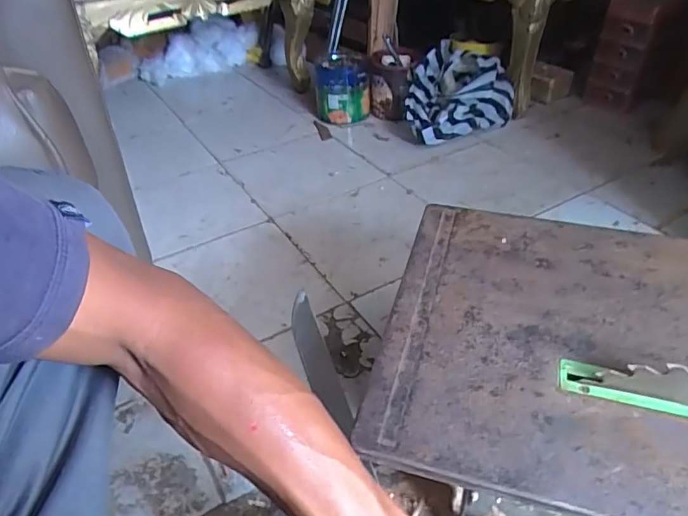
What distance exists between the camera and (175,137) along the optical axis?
134.6cm

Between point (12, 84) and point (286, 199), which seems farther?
point (286, 199)

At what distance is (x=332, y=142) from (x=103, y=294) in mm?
1057

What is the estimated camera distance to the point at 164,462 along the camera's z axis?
24.55 inches

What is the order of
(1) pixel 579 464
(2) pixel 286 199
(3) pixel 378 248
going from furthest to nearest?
(2) pixel 286 199 > (3) pixel 378 248 > (1) pixel 579 464

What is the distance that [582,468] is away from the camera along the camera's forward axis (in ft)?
1.185

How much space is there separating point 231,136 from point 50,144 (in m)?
0.843

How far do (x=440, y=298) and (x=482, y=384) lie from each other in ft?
0.336

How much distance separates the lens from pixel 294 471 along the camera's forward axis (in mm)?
304

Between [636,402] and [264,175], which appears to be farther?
[264,175]

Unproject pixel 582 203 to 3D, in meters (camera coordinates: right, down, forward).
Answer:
(0.494, -0.112, 1.031)

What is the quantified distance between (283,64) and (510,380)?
140.4 cm

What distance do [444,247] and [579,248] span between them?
0.474 ft

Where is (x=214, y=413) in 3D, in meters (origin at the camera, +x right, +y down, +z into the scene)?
(-0.079, 0.094, 0.302)

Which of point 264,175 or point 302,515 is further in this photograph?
point 264,175

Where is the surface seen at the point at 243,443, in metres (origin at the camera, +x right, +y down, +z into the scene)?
(-0.061, 0.113, 0.302)

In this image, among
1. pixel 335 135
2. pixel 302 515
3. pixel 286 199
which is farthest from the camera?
pixel 335 135

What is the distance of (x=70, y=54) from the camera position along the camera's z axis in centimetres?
56.7

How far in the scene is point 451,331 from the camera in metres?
0.466

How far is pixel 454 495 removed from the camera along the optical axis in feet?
1.928

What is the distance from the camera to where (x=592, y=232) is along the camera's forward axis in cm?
55.4

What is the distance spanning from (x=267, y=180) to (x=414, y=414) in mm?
812

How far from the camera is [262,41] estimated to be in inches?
61.99
